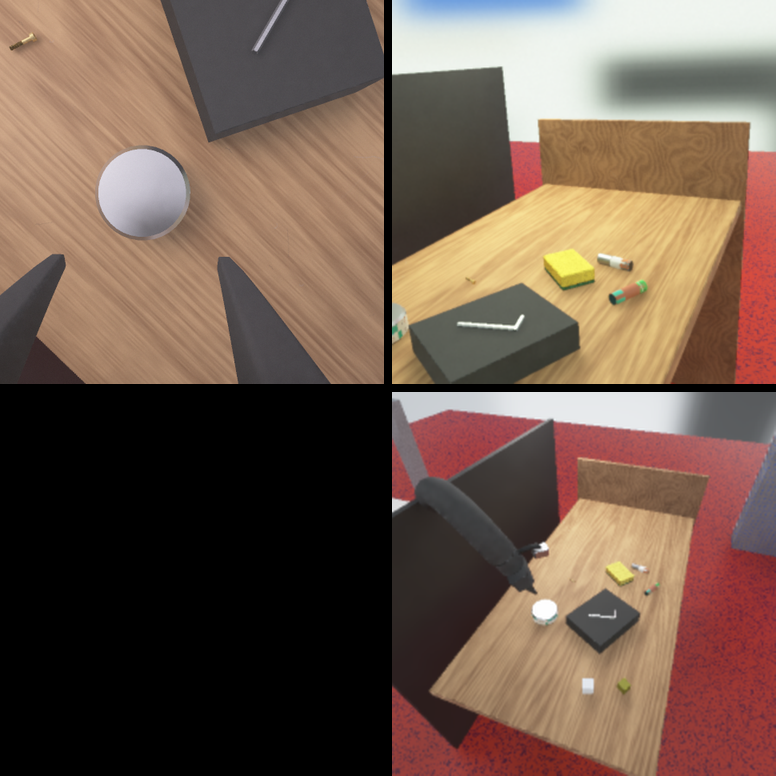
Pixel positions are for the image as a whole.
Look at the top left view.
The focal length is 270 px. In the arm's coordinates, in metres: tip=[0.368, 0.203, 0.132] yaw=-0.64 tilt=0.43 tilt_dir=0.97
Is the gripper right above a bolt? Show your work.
Bolt: pixel (24, 41)
Where the gripper would land: (157, 222)
Offset right in the picture ≈ -0.135 m
Offset up in the picture ≈ 0.171 m
Picture right, in the arm's axes = (cos(yaw), sin(yaw)) = (cos(-0.64), sin(-0.64)) = (0.802, -0.597)
Picture up, in the arm's axes = (-sin(yaw), cos(yaw)) = (0.597, 0.802)
Move = offset right * picture right + offset up * picture up = -0.135 * (0.802, -0.597) + 0.171 * (0.597, 0.802) = (-0.006, 0.218) m
Goal = tip + move = (0.368, 0.203) + (-0.006, 0.218) = (0.362, 0.421) m
Length of the move = sqrt((-0.006)^2 + 0.218^2) = 0.218 m
Lined up (within 0.02 m)? 0.218 >= 0.02, so no
